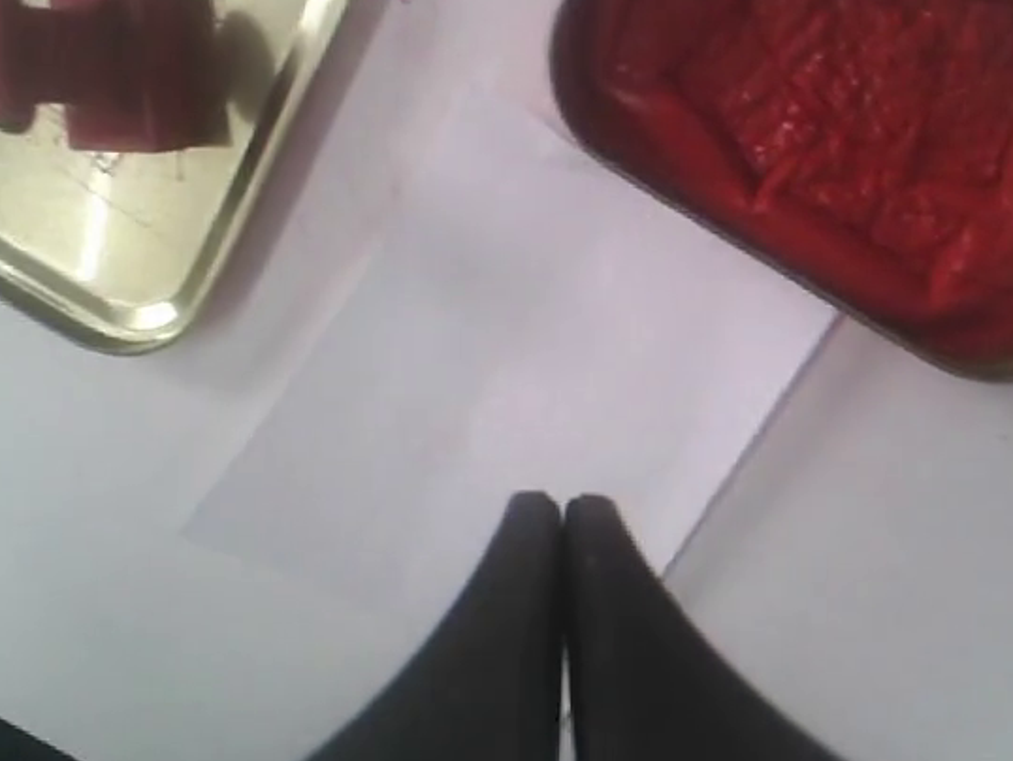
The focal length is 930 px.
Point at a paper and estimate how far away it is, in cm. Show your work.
Location: (548, 334)
Edge pixels: (340, 313), (687, 536)
Span in the image = sqrt((687 - 340)^2 + (536 - 313)^2) = 412 px
True span: about 10.7 cm
Depth = focal length * true span / span in the image = 930 * 10.7 / 412 = 24.2 cm
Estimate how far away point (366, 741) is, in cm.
7.2
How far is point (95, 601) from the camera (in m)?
0.27
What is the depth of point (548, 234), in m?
0.22
